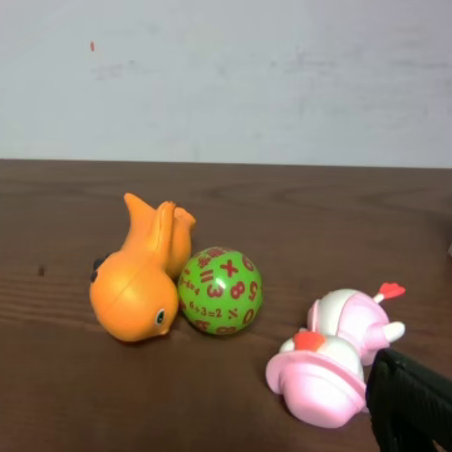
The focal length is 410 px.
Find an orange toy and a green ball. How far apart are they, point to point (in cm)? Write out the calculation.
Orange toy: pixel (132, 290), depth ≈ 29.5 cm
Green ball: pixel (221, 278), depth ≈ 29.6 cm
Offset across the image ≈ 6.5 cm
Depth offset = 29.6 - 29.5 = 0.1 cm
Distance = √(offset across the image² + depth offset²) = √(6.5² + 0.1²) = 6.5 cm
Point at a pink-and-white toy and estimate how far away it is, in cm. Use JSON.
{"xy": [313, 372], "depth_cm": 24.5}
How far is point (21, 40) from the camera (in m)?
0.582
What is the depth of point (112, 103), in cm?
60.9
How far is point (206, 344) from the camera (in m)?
0.321
